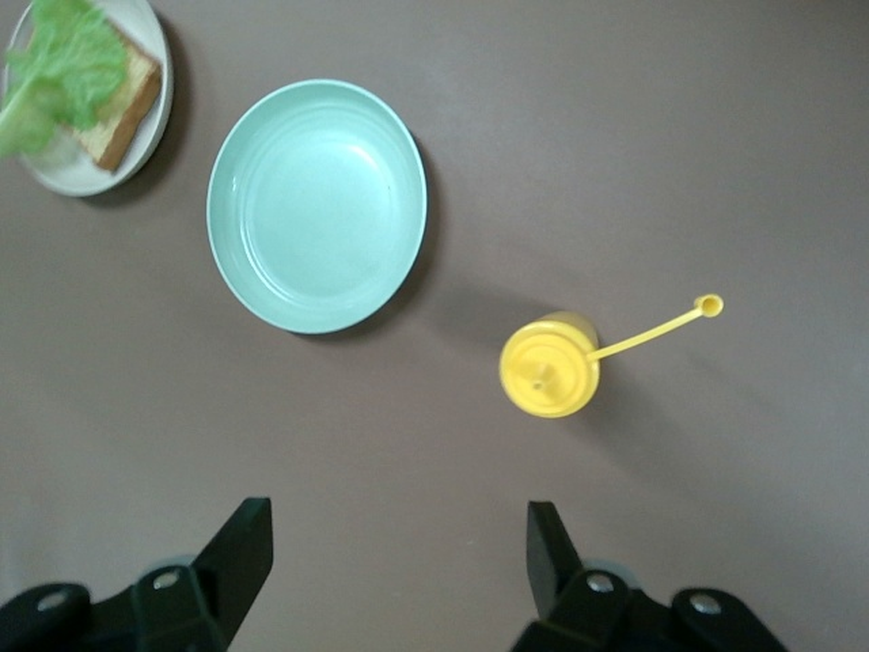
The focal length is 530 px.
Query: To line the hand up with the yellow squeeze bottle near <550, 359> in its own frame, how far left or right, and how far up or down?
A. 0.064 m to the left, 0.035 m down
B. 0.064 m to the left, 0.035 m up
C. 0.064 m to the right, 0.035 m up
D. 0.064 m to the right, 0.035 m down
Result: C.
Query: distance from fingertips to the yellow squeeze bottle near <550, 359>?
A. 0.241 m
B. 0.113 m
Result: B.
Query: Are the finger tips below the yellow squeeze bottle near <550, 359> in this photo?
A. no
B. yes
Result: B.
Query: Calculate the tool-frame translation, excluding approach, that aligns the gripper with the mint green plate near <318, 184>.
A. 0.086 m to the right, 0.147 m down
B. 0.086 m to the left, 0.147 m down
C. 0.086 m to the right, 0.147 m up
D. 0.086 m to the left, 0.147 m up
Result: D.
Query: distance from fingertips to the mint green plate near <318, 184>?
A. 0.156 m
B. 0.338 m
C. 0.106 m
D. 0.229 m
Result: B.
